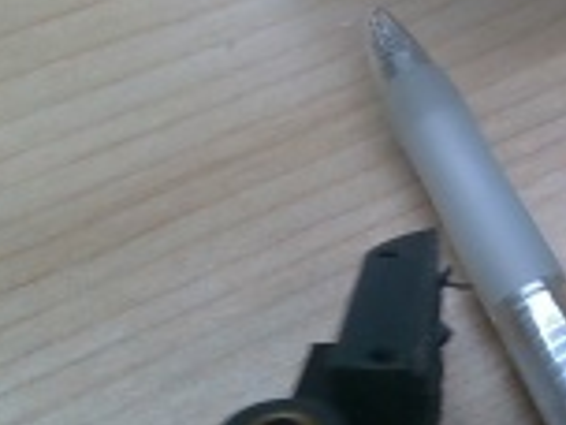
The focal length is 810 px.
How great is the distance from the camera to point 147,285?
123 mm

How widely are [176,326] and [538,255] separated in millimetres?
52

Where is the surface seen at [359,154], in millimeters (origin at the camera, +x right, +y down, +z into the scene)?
(12, -9, 128)

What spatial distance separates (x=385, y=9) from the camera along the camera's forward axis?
0.459 ft

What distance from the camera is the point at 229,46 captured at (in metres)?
0.142

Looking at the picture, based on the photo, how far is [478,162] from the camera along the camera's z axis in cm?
11.6

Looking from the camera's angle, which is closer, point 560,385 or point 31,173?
point 560,385

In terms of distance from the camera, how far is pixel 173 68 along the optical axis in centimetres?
14.1

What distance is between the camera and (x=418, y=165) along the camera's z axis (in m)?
0.120

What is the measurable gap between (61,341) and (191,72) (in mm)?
48

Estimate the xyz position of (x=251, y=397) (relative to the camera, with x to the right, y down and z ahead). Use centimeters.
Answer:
(-0.4, 2.5, 11.2)

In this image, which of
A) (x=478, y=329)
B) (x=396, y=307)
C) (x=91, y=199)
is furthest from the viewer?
(x=91, y=199)

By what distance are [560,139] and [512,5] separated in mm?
28

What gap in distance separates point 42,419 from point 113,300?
0.019m

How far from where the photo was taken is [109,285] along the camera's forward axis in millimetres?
124

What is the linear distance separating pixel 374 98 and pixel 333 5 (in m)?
0.021

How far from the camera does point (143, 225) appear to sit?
5.02 inches

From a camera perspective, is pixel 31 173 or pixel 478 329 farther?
pixel 31 173

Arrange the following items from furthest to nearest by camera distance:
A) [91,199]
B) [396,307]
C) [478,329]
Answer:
[91,199] → [478,329] → [396,307]

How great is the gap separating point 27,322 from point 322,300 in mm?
41

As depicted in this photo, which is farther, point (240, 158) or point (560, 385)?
point (240, 158)

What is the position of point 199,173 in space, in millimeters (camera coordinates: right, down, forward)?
(-12, -6, 131)

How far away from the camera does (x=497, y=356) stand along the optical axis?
0.356 ft
